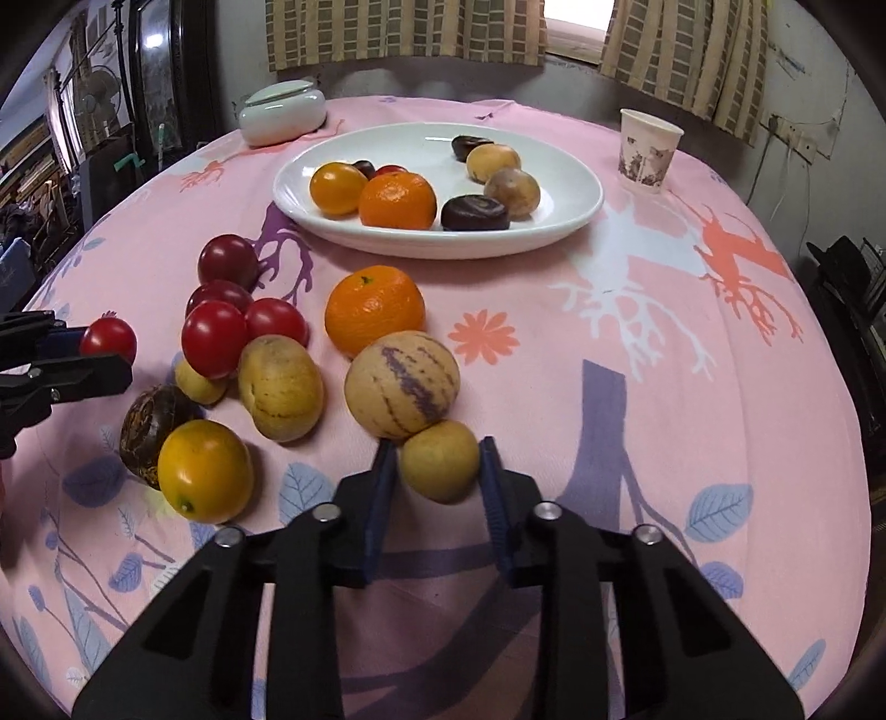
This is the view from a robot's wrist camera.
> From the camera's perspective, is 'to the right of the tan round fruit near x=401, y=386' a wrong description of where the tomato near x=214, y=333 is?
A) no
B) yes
B) yes
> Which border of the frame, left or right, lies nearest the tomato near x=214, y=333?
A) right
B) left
B) left
